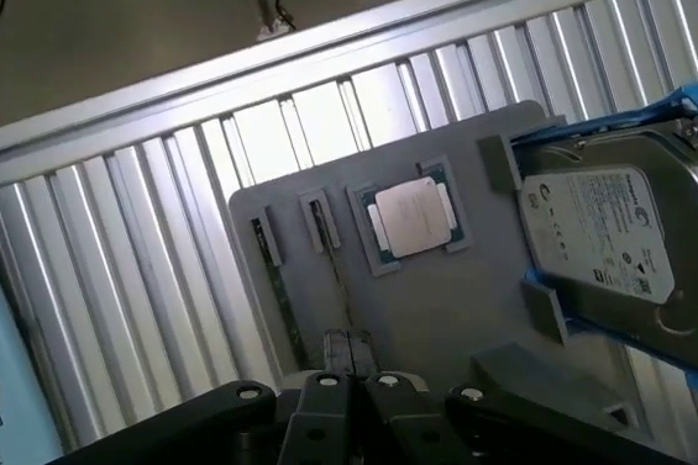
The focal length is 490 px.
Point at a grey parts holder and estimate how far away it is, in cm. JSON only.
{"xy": [439, 306], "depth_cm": 30.6}
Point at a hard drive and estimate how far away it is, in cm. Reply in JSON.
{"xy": [614, 193], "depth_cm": 20.4}
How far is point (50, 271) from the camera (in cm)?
31.6
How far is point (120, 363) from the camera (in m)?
0.316
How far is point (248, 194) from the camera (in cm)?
30.8
